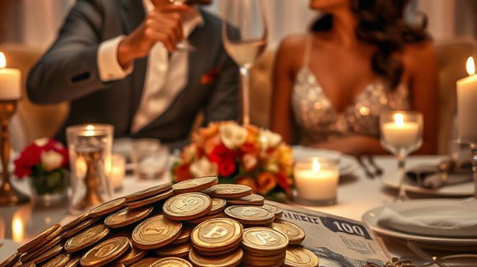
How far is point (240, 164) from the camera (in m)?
1.424
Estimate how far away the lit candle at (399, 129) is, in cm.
153.3
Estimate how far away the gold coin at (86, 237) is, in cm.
79.4
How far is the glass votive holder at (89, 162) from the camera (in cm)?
140.1
